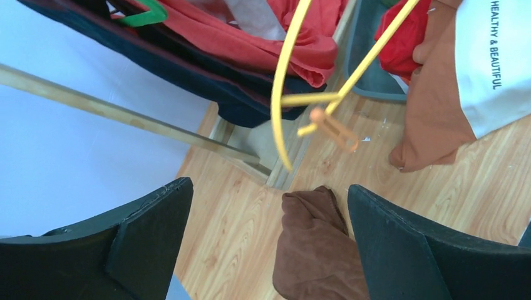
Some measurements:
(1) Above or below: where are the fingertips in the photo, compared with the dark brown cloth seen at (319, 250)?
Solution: above
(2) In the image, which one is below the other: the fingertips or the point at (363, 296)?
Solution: the point at (363, 296)
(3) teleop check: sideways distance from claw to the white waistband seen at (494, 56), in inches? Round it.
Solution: 10 inches to the right
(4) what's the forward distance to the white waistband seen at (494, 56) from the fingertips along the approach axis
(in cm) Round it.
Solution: approx. 20 centimeters
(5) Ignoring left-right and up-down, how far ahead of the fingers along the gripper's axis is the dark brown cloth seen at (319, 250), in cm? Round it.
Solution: approx. 7 centimeters
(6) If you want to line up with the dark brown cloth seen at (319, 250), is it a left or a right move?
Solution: right
